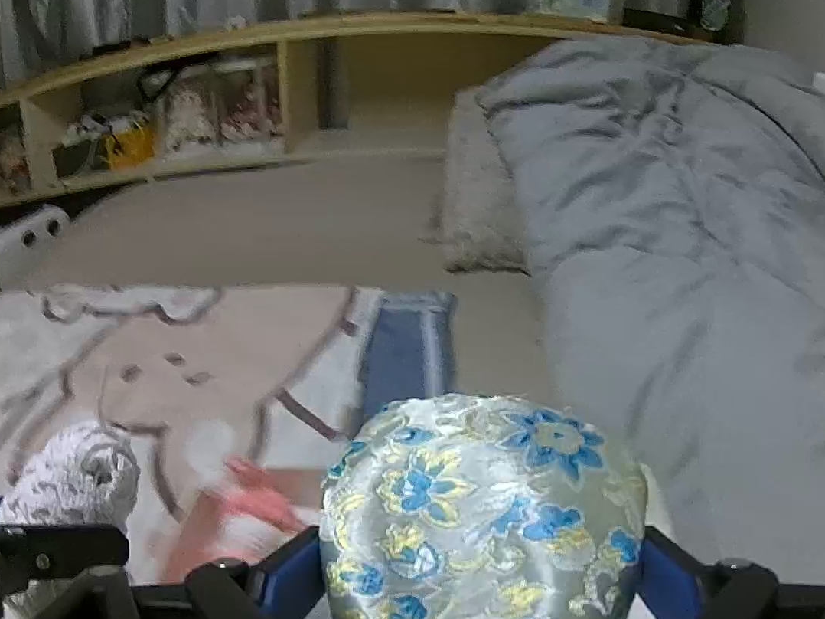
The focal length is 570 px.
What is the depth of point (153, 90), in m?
0.953
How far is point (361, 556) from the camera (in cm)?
11.8
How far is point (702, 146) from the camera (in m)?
0.593
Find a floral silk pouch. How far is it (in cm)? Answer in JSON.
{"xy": [482, 545], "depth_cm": 11.8}
